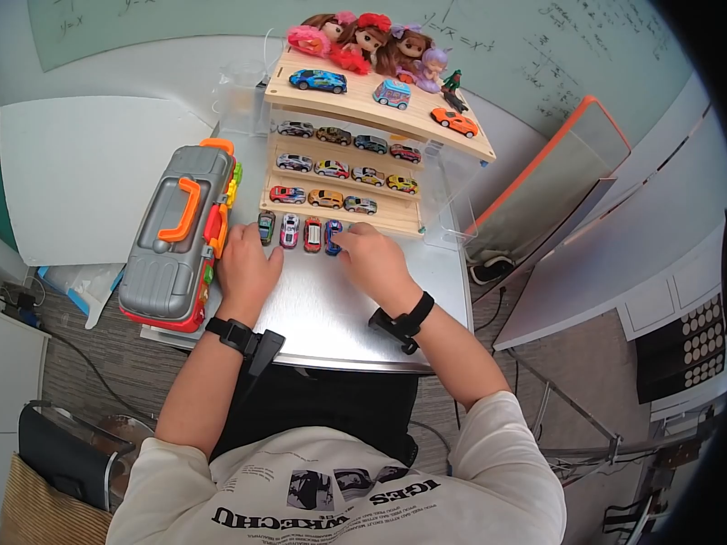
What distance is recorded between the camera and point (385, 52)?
333 millimetres

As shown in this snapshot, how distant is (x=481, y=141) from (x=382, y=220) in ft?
0.824

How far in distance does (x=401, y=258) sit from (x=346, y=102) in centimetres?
22.4

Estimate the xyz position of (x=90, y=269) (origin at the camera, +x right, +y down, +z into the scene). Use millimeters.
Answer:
(-1271, -18, 843)

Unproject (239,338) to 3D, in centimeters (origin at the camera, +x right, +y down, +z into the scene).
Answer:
(-15.9, 8.7, 32.8)

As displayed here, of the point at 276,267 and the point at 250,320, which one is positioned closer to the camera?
the point at 250,320

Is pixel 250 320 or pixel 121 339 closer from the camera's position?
pixel 250 320

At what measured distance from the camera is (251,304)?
1.155 ft

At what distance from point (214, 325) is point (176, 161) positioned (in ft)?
0.814

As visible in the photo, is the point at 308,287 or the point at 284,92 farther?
the point at 308,287

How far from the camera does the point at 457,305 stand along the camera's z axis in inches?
21.47

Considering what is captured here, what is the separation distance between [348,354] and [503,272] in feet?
4.913

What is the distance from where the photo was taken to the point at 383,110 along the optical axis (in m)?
0.309

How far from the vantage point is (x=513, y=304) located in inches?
65.09

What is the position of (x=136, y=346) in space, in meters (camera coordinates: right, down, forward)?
(-0.920, 0.314, 0.840)

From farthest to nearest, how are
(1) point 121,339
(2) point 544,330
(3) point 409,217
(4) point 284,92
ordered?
(2) point 544,330, (1) point 121,339, (3) point 409,217, (4) point 284,92

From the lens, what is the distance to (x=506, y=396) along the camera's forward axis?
34.0 cm

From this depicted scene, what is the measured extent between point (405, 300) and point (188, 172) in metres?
0.348

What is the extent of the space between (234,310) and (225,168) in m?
0.207

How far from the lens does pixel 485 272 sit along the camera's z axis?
5.110ft

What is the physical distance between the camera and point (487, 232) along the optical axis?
127.8cm

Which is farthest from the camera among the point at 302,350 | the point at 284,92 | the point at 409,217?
the point at 409,217

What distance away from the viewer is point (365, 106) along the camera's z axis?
30.2 cm
